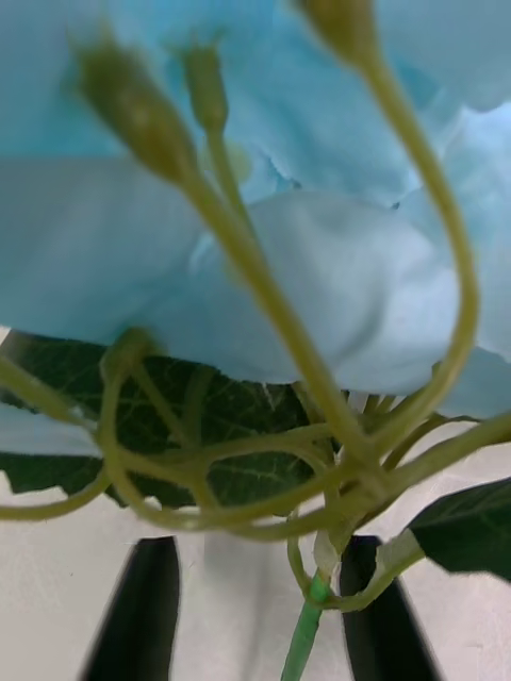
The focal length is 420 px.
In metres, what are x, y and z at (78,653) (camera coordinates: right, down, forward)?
(-0.053, 0.096, 0.127)

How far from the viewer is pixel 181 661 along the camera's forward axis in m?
0.124

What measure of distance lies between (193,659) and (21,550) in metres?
0.061

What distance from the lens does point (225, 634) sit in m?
0.122

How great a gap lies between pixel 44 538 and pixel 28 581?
16 mm

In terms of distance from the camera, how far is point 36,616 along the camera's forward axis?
0.419ft

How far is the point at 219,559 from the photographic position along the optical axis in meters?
0.119

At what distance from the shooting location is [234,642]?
122 mm

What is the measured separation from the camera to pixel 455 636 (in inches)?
4.54

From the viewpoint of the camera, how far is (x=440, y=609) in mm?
115

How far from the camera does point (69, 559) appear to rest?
0.123m

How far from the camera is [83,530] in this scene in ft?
0.399

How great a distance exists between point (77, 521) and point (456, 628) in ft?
0.365

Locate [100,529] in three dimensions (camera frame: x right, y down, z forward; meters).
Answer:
(-0.043, 0.055, 0.121)

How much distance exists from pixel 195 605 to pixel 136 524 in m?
0.030

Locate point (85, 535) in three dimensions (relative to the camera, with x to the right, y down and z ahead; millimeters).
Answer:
(-48, 57, 122)
